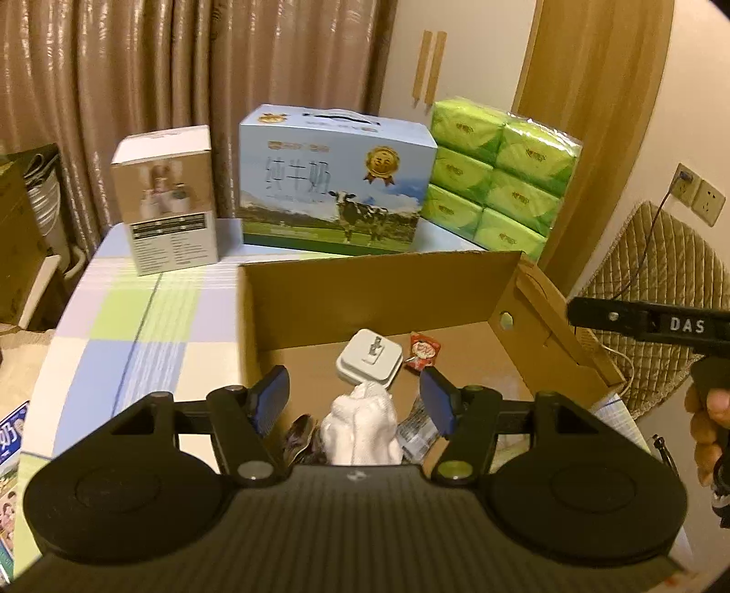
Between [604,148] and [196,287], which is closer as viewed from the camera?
[196,287]

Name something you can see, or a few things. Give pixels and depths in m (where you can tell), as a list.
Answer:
- clear wrapper (413, 434)
- quilted cover (657, 274)
- green tissue pack (497, 174): 0.527 m
- small white carton (169, 205): 0.391 m
- red candy wrapper (422, 354): 0.393 m
- white cloth (363, 429): 0.249 m

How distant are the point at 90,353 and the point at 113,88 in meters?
1.196

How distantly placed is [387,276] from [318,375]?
13.3cm

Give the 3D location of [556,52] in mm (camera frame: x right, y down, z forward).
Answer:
(384, -460, 452)

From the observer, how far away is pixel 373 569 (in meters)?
0.037

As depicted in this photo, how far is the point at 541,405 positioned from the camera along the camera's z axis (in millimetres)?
82

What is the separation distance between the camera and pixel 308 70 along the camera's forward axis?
1.086 m

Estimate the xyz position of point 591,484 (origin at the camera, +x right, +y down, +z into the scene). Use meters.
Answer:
(0.046, 0.038, 0.047)

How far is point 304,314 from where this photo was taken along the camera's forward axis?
360mm

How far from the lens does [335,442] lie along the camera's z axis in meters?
0.244

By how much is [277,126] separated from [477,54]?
527mm

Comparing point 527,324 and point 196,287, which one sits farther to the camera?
point 196,287

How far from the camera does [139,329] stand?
373mm

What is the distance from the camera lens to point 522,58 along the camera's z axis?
47.2 cm

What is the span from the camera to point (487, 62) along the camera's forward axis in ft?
1.876

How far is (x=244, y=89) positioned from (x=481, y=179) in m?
1.005

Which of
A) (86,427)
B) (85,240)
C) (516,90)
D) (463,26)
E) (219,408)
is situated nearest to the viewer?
(219,408)
